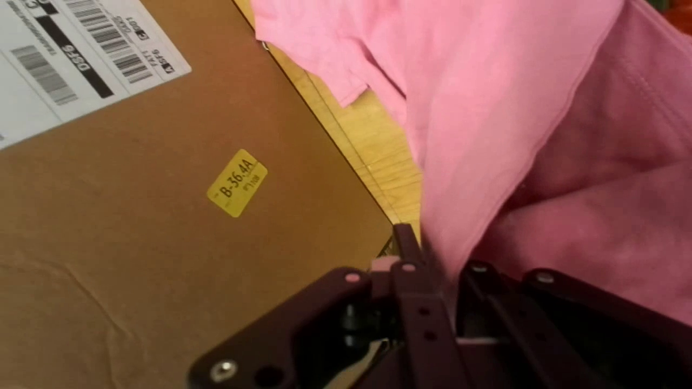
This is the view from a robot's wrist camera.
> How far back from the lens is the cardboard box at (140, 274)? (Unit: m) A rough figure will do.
0.21
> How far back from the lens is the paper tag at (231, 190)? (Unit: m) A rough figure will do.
0.27
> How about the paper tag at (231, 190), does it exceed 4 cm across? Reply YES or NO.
NO
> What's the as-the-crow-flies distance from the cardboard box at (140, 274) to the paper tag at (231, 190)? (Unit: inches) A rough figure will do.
3
